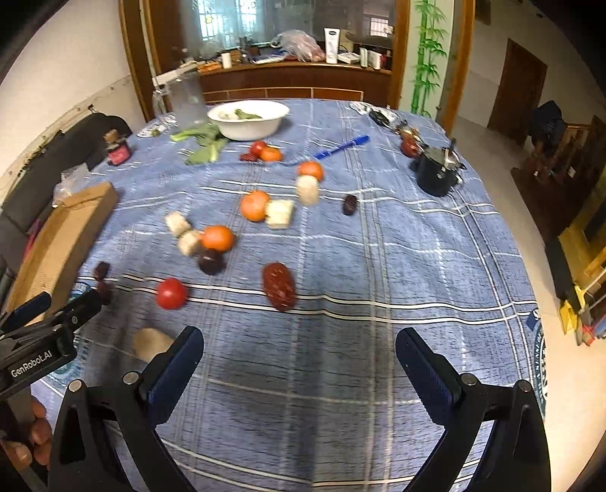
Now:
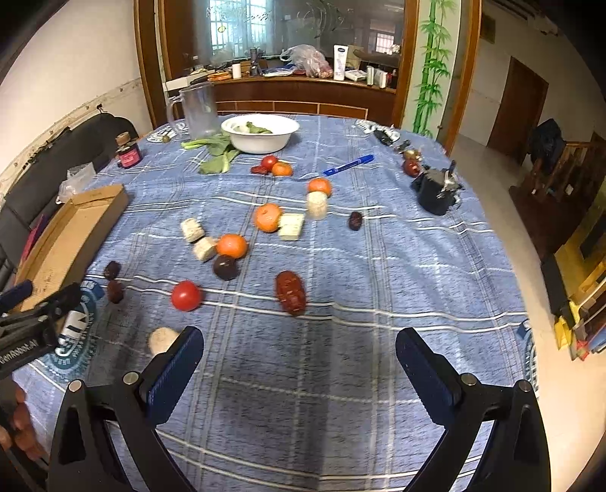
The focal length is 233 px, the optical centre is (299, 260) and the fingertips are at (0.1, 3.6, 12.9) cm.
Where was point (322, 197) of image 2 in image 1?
[313, 181]
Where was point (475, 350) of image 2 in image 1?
[481, 344]
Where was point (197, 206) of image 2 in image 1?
[183, 198]
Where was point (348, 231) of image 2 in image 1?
[342, 216]
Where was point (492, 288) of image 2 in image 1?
[498, 275]
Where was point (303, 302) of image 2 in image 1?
[293, 295]
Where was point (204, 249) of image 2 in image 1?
[188, 244]
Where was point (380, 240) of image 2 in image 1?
[376, 225]
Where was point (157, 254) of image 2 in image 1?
[144, 252]
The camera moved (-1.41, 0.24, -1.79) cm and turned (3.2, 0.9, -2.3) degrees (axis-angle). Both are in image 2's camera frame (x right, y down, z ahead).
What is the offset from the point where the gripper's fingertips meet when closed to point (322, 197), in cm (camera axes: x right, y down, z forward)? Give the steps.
Same point in image 1: (313, 181)
Lens distortion: too large to triangulate
Depth by eye ≈ 28.0 cm
Right of the camera ≈ 2.9 cm
Down from the camera ≈ -7.9 cm
From the fingertips = (right, down, depth) − fingertips = (2.9, -7.9, 28.0) − (0.1, 3.6, 12.9) = (2.8, -11.5, 15.1) cm
Would closing now pinch that exact spot? no
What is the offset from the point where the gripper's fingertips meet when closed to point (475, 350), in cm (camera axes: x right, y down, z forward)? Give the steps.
Same point in image 1: (481, 344)
Lens distortion: large, but it has little effect on this depth
Corrected for the turn = (481, 344) rotated by (-3.2, -0.9, 2.3) degrees = (475, 365)
Parallax in y = 365 − 350 = 15 px
Pixels from centre = 365 − 260 = 105 px
Depth = (focal length × move down − pixels from centre × move ahead) ÷ parallax = (233 × 0.24 − 105 × (-1.79)) ÷ 15 = (55.92 − (-187.95)) ÷ 15 = 243.87 ÷ 15 = 16.3 cm
Right of the camera ≈ 16.8 cm
Down from the camera ≈ 8.6 cm
From the fingertips = (right, down, depth) − fingertips = (16.8, 8.6, 16.3) − (0.1, 3.6, 12.9) = (16.7, 5.0, 3.4) cm
Would closing now pinch that exact spot? no
